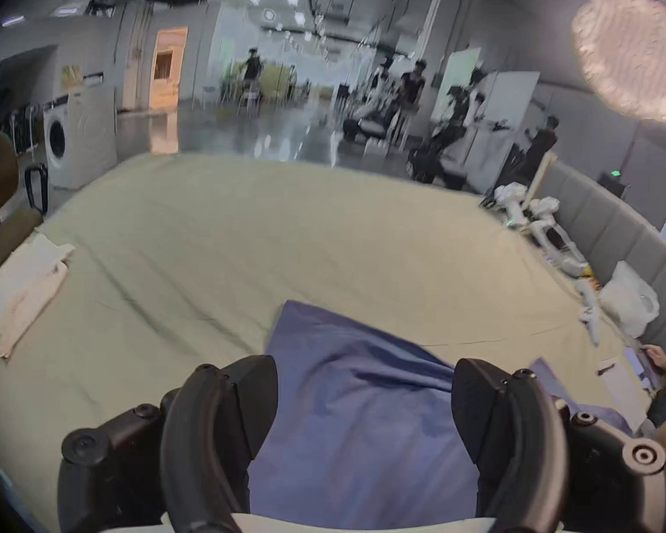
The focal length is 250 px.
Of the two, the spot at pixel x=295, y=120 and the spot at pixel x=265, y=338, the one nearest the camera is the spot at pixel x=265, y=338.
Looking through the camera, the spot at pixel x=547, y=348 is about 0.36m away.
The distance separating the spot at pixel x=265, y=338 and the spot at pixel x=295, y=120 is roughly 5.13m.
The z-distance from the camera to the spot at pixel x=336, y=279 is 0.43m.
